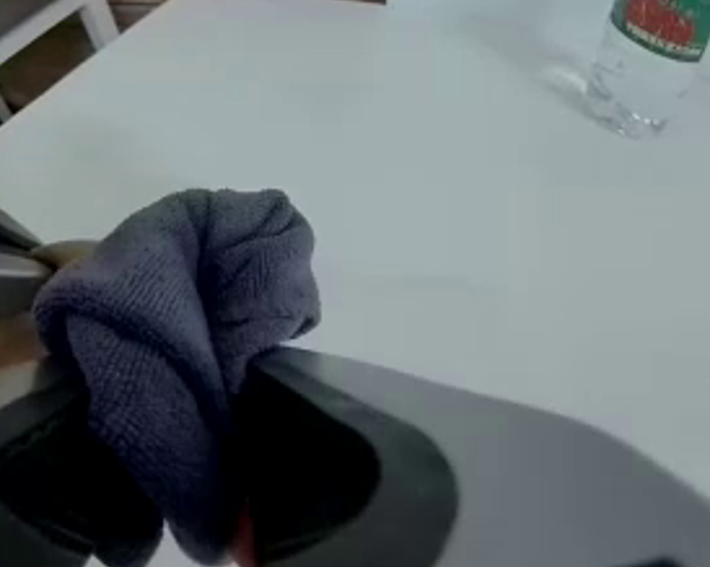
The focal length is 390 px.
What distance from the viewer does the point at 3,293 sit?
0.379 feet

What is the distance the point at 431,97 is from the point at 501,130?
0.170ft

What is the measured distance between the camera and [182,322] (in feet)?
0.286

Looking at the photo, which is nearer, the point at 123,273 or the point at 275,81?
the point at 123,273

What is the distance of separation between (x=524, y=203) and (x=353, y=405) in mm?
180

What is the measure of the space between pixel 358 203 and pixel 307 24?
0.676 ft

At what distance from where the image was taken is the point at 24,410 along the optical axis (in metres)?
0.060

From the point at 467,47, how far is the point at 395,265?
205 mm

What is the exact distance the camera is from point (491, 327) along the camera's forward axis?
0.195m

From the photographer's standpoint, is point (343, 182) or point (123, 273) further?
point (343, 182)

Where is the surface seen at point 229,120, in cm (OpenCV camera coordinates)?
(-8.1, -11.0, 24.6)

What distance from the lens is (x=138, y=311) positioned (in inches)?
3.12

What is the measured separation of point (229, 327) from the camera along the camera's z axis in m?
0.102

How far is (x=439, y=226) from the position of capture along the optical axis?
0.217 metres

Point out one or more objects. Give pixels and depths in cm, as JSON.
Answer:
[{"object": "bunched cloth", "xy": [177, 337], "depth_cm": 8.5}]

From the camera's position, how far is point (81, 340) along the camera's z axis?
75 millimetres

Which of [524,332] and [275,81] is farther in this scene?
[275,81]

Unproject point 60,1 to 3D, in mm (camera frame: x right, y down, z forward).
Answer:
(-516, -510, 451)
